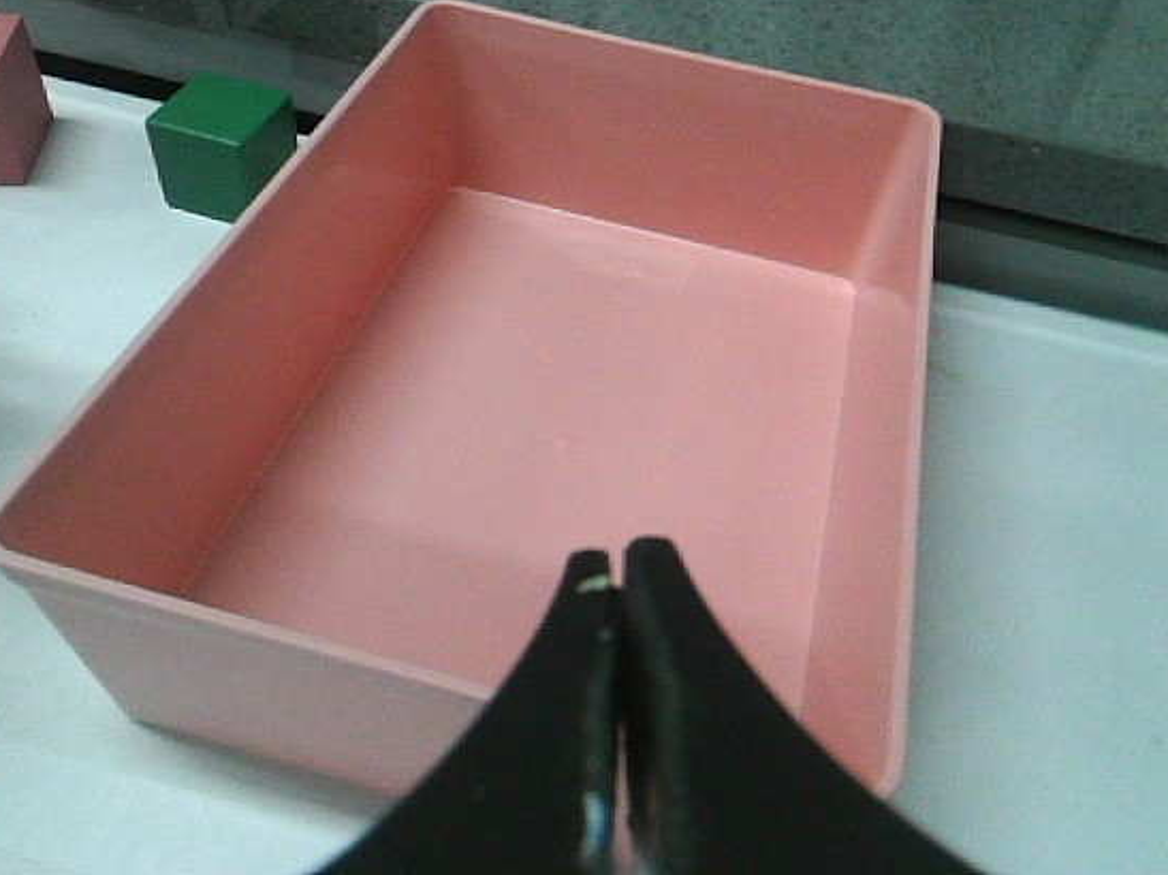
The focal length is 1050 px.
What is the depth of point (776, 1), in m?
0.55
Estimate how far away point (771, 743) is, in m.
0.07
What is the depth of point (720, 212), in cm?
52.7
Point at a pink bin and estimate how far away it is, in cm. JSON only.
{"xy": [575, 289], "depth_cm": 50.7}
